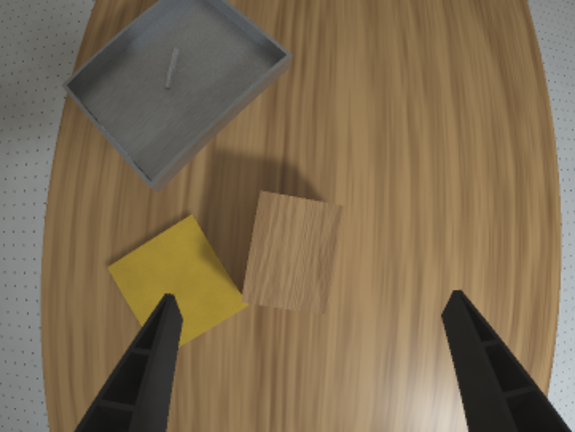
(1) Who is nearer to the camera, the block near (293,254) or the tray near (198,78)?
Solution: That's the block.
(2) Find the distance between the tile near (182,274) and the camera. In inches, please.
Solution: 9.4 in from the camera.
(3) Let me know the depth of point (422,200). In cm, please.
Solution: Maybe 26.3 cm.
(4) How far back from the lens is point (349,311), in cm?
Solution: 25.0 cm from the camera.
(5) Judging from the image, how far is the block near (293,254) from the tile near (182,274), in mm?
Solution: Around 79 mm.
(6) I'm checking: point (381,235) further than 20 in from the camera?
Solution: No
